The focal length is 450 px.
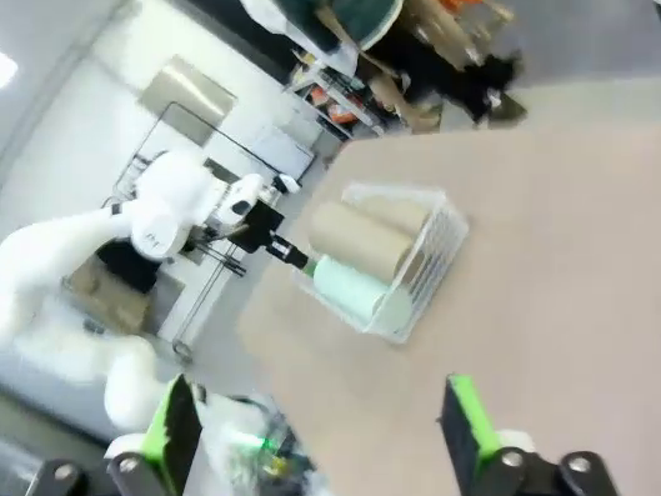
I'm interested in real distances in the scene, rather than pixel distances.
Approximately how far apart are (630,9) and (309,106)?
2991 mm

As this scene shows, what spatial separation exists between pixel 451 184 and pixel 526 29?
2245 millimetres

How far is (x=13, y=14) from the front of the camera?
182.9 cm

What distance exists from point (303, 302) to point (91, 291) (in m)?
3.303

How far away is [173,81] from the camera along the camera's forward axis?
11.836 feet

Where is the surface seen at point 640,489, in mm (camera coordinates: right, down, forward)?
(244, 188, 259)

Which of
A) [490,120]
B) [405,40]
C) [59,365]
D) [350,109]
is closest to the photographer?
[59,365]

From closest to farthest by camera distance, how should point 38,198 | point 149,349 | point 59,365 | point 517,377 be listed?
point 517,377 → point 59,365 → point 149,349 → point 38,198

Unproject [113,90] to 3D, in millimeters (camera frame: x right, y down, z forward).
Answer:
(-1859, -1355, 3423)

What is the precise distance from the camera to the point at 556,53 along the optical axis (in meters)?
1.983

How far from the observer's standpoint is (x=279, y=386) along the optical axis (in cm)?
81.0

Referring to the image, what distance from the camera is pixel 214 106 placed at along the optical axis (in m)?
3.794

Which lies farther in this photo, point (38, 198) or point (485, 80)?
point (38, 198)

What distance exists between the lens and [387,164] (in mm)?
906

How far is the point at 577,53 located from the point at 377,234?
1.942 m

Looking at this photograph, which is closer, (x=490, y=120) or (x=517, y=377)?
(x=517, y=377)

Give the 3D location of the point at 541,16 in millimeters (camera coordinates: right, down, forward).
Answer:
(1264, -1367, 2249)

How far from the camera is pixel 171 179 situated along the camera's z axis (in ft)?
2.187

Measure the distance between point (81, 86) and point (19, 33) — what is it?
1.310m

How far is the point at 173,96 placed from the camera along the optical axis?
11.933ft

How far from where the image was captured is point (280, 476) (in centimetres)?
87.1

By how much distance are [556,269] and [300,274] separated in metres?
0.610

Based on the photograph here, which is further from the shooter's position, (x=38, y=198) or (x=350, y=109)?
(x=38, y=198)
